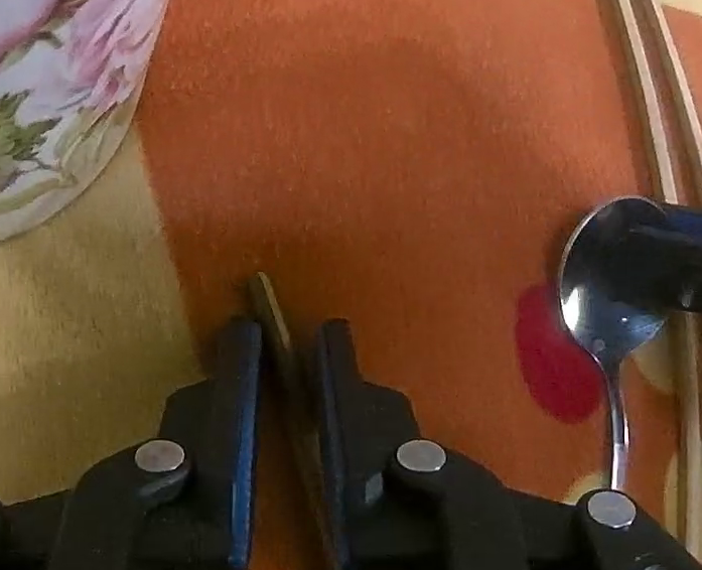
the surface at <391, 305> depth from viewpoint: 0.14 m
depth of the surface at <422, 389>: 0.14 m
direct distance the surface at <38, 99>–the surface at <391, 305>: 0.09 m
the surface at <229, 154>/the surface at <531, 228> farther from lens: The surface at <531, 228>
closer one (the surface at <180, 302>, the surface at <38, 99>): The surface at <38, 99>
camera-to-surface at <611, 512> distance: 0.07 m
